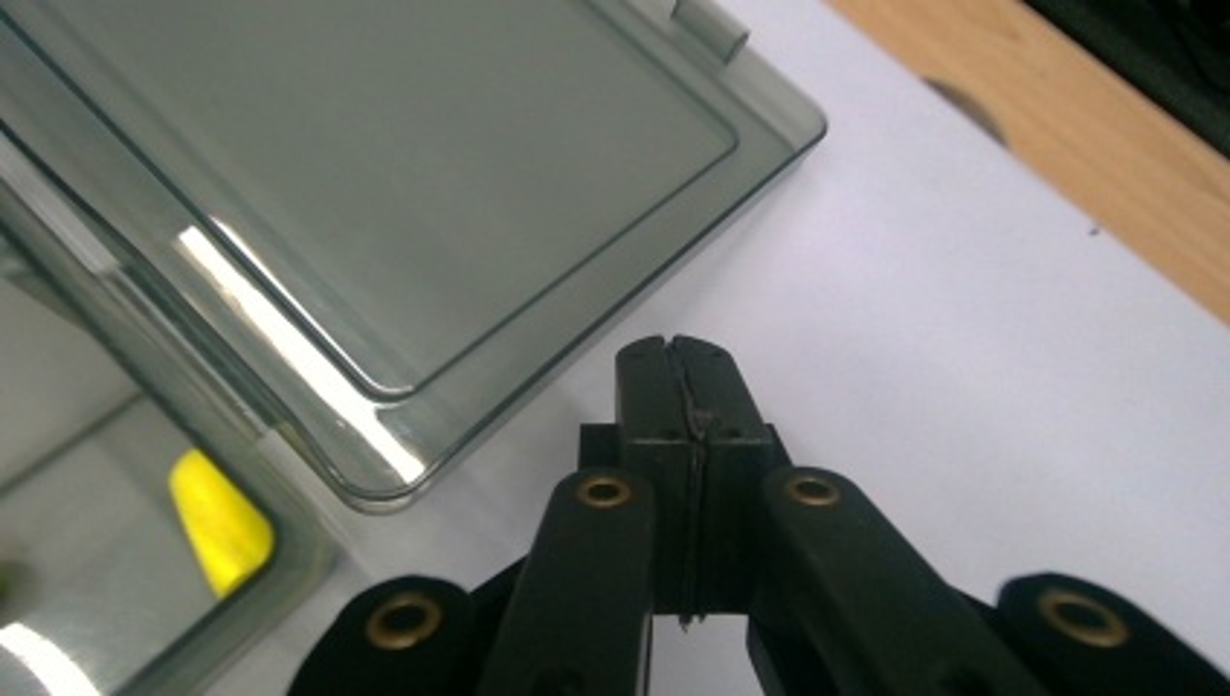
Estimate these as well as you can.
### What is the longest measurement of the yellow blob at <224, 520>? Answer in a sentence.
I'd put the yellow blob at <224, 520> at 23 mm.

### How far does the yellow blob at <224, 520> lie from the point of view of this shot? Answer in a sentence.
That's 97 mm.

